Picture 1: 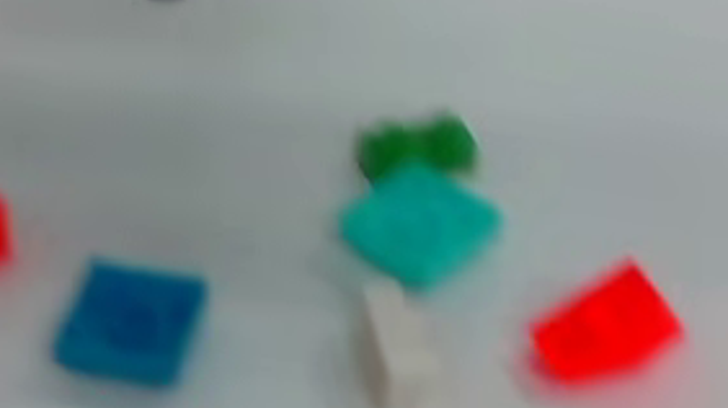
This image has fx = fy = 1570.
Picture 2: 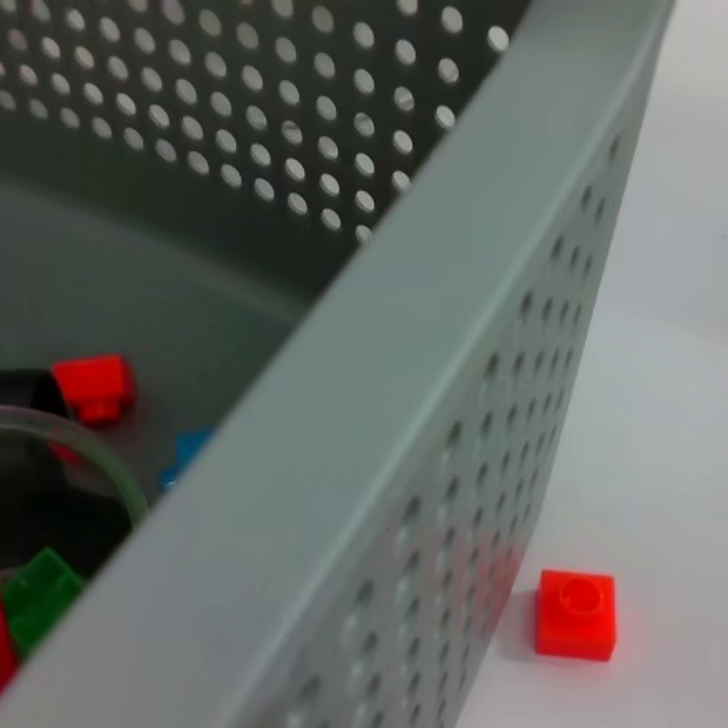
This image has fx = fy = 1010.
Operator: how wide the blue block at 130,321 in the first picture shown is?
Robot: 3 cm.
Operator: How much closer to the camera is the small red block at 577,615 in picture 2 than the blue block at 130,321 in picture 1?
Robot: 18 cm.
